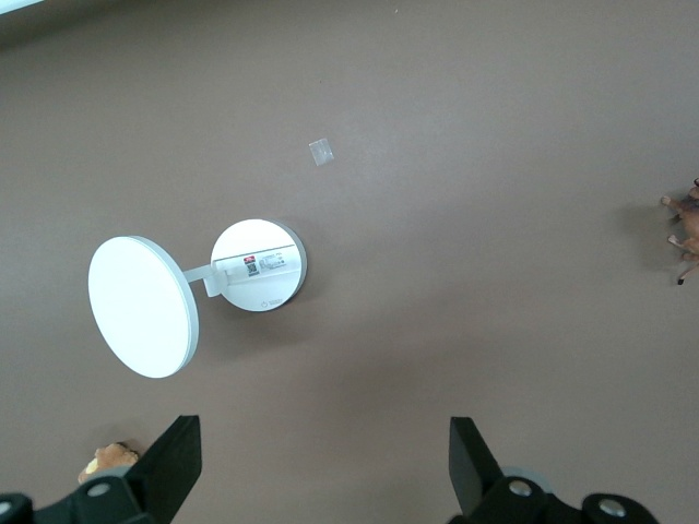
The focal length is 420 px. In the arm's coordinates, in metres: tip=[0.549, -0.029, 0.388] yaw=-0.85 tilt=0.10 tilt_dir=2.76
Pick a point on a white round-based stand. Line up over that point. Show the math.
White round-based stand: pixel (259, 265)
Going straight down, the gripper lands at: (371, 274)
Gap right in the image ~ -0.141 m
Gap up in the image ~ 0.016 m
Image right, in the arm's axes = (cos(yaw), sin(yaw)) = (cos(-0.85), sin(-0.85)) = (0.660, -0.751)
Image up, in the arm's axes = (-sin(yaw), cos(yaw)) = (0.751, 0.660)
Move = gap right * image right + gap up * image up = -0.141 * (0.660, -0.751) + 0.016 * (0.751, 0.660) = (-0.081, 0.116) m
New position = tip + move = (0.549, -0.029) + (-0.081, 0.116) = (0.468, 0.087) m
Length of the move = sqrt((-0.081)**2 + 0.116**2) = 0.141 m
Already lined up (within 0.02 m)? 0.141 >= 0.02, so no
